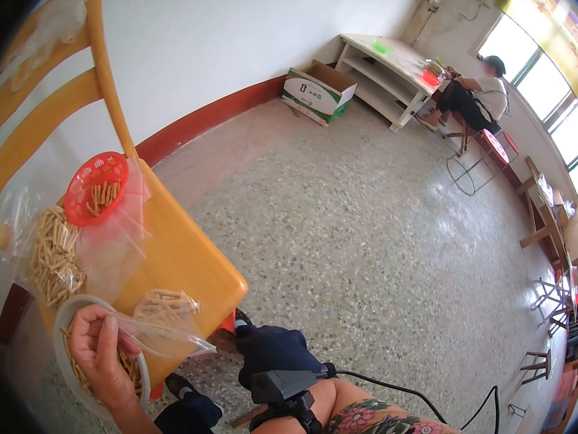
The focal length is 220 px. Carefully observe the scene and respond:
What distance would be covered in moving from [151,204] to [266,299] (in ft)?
1.637

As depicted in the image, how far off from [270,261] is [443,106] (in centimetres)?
184.0

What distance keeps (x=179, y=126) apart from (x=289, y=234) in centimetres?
66.4

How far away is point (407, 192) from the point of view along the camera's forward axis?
1.077 meters

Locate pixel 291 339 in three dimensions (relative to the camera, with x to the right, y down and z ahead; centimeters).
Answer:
(0.1, 20.5, 33.2)

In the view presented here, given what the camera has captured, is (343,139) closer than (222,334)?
No

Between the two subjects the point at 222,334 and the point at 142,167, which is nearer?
the point at 142,167

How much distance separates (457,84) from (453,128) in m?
0.540

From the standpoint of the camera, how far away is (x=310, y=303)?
73.2 centimetres

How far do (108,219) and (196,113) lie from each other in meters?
0.722

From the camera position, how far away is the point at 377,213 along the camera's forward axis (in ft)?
3.183

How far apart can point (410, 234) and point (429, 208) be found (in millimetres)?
270

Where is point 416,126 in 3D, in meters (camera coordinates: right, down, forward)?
(0.976, -0.703, 1.422)

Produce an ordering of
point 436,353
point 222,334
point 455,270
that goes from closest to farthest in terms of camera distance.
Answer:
point 222,334 → point 436,353 → point 455,270

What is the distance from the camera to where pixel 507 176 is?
5.785 ft

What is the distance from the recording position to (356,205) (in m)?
0.954

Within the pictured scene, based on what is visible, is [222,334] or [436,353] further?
[436,353]

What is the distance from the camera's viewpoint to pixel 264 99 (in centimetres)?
110.5

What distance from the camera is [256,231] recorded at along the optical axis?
0.808 m

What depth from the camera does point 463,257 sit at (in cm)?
98.8

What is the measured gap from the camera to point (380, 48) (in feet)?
3.454

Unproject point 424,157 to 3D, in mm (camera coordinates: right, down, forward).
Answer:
(916, -404, 1272)

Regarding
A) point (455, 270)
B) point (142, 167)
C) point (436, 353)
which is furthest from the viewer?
point (455, 270)
